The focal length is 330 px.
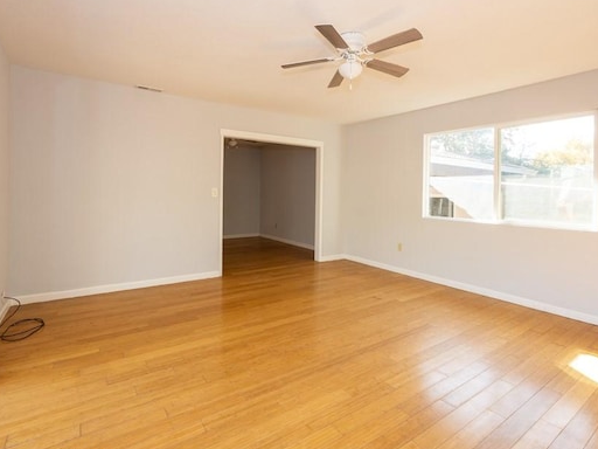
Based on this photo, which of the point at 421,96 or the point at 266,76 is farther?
the point at 421,96

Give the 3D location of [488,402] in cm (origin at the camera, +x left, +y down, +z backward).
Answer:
(-114, 108, -205)

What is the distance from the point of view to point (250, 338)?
2.81 meters

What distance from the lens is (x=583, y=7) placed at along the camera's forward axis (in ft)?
7.30

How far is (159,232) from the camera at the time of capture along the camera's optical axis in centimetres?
423

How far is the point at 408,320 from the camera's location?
3.31m

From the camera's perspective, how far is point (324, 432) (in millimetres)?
1740

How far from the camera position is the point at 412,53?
2.92 m

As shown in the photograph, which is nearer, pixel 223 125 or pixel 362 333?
pixel 362 333

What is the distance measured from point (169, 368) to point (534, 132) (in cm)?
440

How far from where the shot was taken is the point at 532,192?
387 centimetres

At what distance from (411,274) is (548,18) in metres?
3.52

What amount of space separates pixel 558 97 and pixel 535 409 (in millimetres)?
3179

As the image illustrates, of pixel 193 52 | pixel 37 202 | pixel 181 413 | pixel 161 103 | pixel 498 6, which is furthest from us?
pixel 161 103

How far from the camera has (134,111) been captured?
155 inches

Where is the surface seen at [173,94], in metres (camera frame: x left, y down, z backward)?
(1.63, -1.68, -4.17)

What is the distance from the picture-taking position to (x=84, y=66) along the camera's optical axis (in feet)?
10.7

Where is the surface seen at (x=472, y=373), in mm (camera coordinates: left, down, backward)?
(-1216, 1047, -2384)

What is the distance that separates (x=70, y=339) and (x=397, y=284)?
148 inches

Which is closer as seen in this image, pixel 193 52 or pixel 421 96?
pixel 193 52

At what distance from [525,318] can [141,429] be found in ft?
11.8

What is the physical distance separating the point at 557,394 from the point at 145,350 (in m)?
2.87

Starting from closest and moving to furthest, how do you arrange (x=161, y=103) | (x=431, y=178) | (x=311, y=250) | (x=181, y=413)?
(x=181, y=413)
(x=161, y=103)
(x=431, y=178)
(x=311, y=250)
